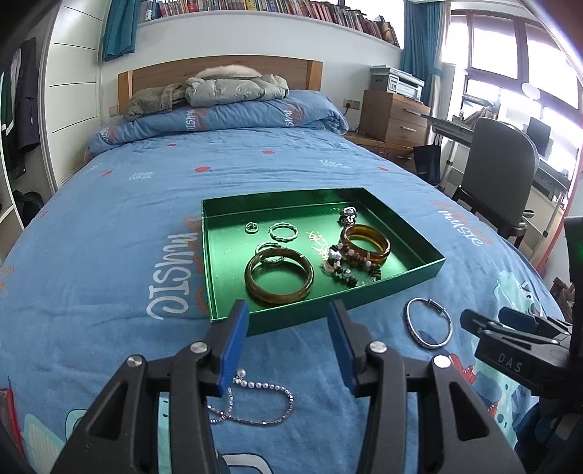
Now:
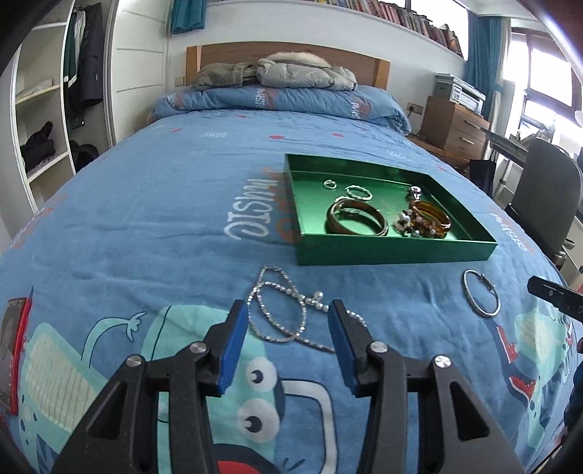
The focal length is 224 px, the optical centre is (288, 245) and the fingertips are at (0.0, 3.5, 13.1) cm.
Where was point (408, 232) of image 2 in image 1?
[338, 272]
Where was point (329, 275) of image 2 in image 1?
[251, 349]
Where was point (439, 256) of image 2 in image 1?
[376, 295]
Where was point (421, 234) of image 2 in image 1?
[354, 270]
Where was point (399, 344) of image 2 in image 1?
[331, 407]
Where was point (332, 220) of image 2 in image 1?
[250, 282]
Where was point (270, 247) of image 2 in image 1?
[191, 324]
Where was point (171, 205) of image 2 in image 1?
[99, 282]
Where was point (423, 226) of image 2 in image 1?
[357, 260]
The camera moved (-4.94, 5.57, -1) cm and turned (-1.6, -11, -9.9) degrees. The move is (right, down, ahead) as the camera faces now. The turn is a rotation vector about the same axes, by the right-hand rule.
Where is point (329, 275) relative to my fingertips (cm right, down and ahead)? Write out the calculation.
Same point in image 1: (251, 349)
Lens distortion: too large to triangulate
Estimated depth ≈ 20.0 cm
Right of the camera = (x - centre x) × depth / focal length = (329 - 288) × 20.0 / 224 = 3.7 cm
Down from the camera = (y - centre y) × depth / focal length = (275 - 245) × 20.0 / 224 = 2.7 cm
From the fingertips = (right, down, depth) - fingertips = (3.7, 2.7, 20.0) - (0.0, 3.5, 13.1) = (3.7, -0.8, 6.9) cm
Would closing now pinch that exact spot? no
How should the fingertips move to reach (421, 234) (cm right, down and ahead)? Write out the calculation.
Same point in image 1: (354, 270)
Lens distortion: large, but it mostly cancels out here
Without the rotation = (354, 270) rotated by (1.6, 11, 9.9) degrees = (398, 281)
Disparity in y = 281 - 234 = 47 px
Pixels from centre = 281 - 245 = 36 px
Depth = (focal length × move down - pixels from centre × move ahead) / disparity = (224 × 5.57 - 36 × (-1)) / 47 = (1247.68 - (-36)) / 47 = 1283.68 / 47 = 27.3 cm
Right of the camera ≈ 18.5 cm
Down from the camera ≈ -1.5 cm
From the fingertips = (right, down, depth) - fingertips = (18.5, -1.5, 27.3) - (0.0, 3.5, 13.1) = (18.5, -5.0, 14.2) cm
Would closing now pinch that exact spot? no
